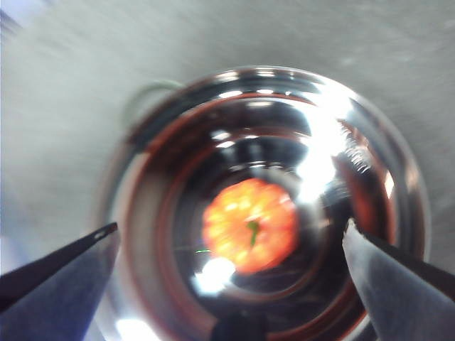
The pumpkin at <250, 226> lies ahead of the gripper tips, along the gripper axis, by 9.9 cm.
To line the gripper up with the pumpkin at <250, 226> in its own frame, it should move 1.4 cm right and 5.8 cm down.
